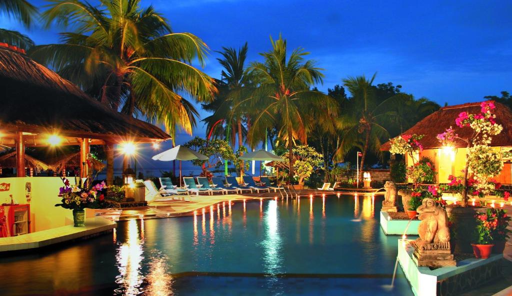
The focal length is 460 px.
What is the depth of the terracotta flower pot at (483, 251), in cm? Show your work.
Endpoints: (472, 246), (492, 246)
Real size: about 27.9 cm
Size in pixels = 492 - 472 = 20 px
Distance from the camera = focal length * real size / size in pixels = 460 * 27.9 / 20 = 641.7 cm
